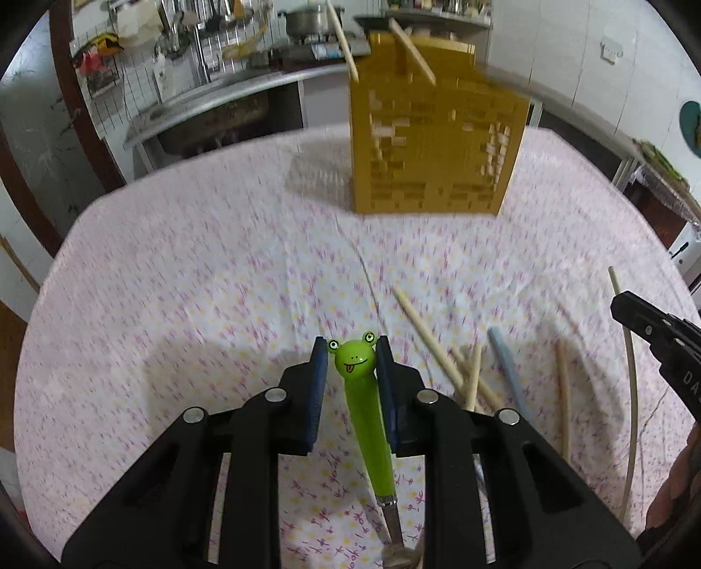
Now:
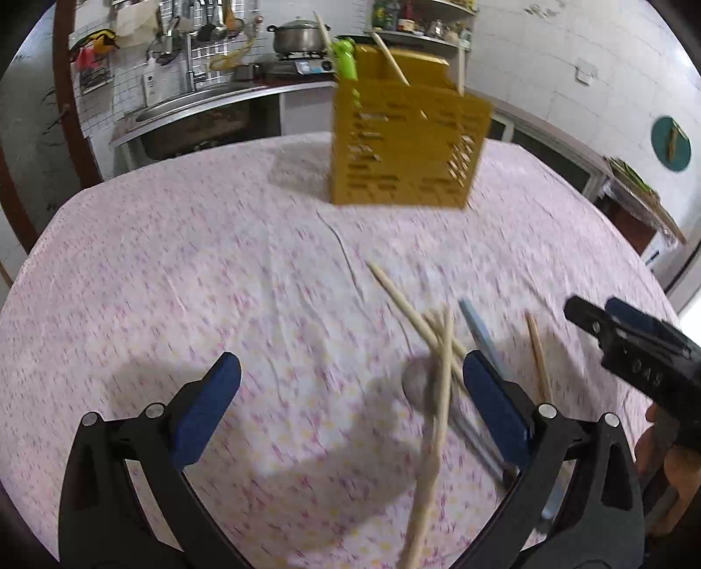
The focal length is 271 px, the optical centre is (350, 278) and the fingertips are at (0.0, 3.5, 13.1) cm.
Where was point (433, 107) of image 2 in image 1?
[462, 105]
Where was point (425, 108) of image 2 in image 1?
[454, 107]
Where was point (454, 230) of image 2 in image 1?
[486, 242]
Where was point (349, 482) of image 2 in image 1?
[363, 517]
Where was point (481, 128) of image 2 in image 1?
[515, 127]
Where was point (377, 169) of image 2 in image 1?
[403, 176]
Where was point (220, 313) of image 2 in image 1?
[239, 347]
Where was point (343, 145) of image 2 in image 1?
[363, 152]
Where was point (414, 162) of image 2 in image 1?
[443, 167]
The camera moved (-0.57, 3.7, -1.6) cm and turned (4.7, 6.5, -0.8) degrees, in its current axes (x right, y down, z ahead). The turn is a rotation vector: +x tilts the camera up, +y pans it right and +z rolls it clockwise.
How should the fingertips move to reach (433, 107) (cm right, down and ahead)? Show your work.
Match in image 1: (462, 105)
Lens distortion: too large to triangulate
Depth by eye ≈ 20.1 cm
Right of the camera ≈ 7.5 cm
Down from the camera ≈ -15.5 cm
From the fingertips = (right, down, depth) - fingertips = (7.5, -15.5, 20.1) - (0.0, 3.5, 13.1) = (7.5, -19.0, 7.0) cm
Between the fingers? no
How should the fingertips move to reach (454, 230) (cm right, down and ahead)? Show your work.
Match in image 1: (486, 242)
Lens distortion: noticeable, but triangulation still works here
Corrected for the turn = (486, 242) rotated by (-4.7, -6.5, 0.8) degrees = (449, 267)
Parallax in y = 267 - 230 = 37 px
Pixels from centre = 267 - 278 = -11 px
Depth = (focal length × move down - pixels from centre × move ahead) / parallax = (271 × 3.7 - (-11) × (-1.6)) / 37 = (1002.7 - 17.6) / 37 = 985.1 / 37 = 26.6 cm
Right of the camera ≈ 10.8 cm
Down from the camera ≈ -5.1 cm
From the fingertips = (right, down, depth) - fingertips = (10.8, -5.1, 26.6) - (0.0, 3.5, 13.1) = (10.8, -8.6, 13.5) cm
Between the fingers? no
